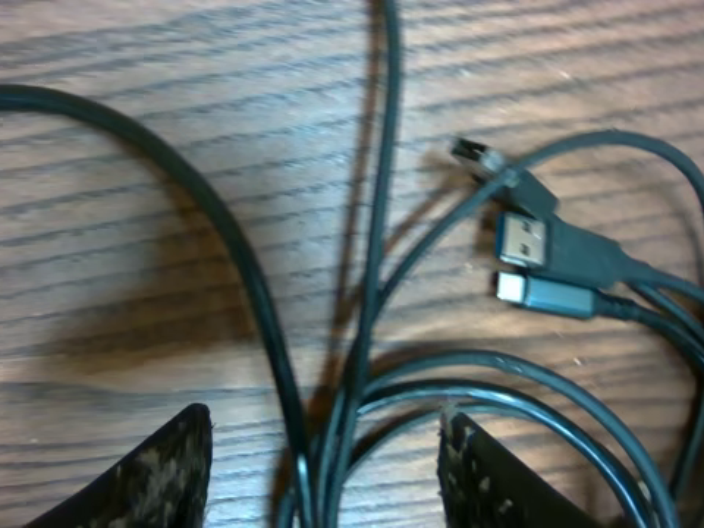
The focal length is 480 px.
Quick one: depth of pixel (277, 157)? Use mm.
about 118 millimetres
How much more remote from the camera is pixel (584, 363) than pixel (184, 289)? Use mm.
about 29 millimetres
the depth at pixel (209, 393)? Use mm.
about 120 millimetres
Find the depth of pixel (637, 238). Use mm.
about 145 millimetres
